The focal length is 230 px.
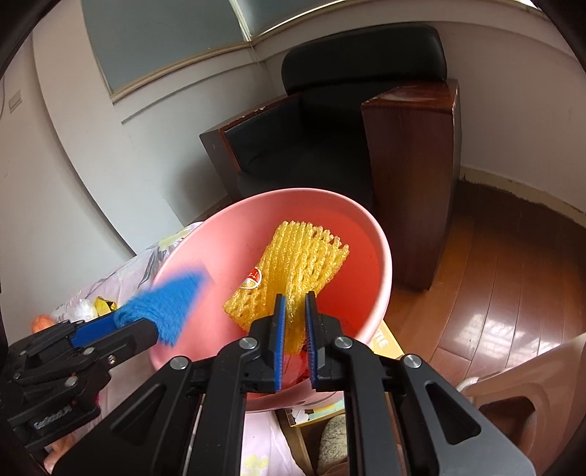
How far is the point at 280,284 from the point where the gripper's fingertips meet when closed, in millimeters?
15

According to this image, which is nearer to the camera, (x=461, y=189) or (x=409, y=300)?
(x=409, y=300)

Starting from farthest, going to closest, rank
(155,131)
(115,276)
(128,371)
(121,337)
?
1. (155,131)
2. (115,276)
3. (128,371)
4. (121,337)

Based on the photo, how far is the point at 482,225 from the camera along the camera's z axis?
0.681m

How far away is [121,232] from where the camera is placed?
0.792 meters

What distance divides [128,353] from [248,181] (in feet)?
2.473

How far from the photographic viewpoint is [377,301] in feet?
0.389

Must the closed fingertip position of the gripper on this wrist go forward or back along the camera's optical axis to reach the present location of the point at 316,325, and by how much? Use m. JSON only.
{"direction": "back", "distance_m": 0.039}

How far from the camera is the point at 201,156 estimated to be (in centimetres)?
118.8

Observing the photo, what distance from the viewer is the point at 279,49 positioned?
99.8 centimetres

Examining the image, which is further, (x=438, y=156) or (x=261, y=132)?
(x=261, y=132)

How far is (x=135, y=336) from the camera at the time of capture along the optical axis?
99mm

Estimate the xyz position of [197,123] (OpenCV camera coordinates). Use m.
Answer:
(-0.556, -0.677, 1.087)

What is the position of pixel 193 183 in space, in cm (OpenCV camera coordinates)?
(-59.2, -34.2, 121.2)

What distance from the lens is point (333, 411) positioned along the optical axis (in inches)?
10.00

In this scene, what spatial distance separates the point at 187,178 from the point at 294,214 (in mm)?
1157

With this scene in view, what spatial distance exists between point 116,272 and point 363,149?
74.1 centimetres

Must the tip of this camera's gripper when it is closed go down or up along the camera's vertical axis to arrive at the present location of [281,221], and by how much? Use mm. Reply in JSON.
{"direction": "up", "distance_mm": 60}

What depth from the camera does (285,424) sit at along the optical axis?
0.270 metres

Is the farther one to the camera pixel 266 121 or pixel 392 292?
pixel 266 121

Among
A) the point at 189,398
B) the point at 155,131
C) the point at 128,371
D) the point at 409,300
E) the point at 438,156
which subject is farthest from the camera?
the point at 155,131

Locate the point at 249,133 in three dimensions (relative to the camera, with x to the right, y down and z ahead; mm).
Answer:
(-172, -421, 797)

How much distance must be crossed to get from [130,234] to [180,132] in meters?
0.619

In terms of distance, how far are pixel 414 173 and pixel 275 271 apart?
0.379 metres

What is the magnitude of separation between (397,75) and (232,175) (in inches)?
30.96

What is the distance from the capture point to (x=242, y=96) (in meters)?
1.207

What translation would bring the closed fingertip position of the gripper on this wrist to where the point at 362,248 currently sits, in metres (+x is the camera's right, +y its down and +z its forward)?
(0.059, -0.031, 0.063)
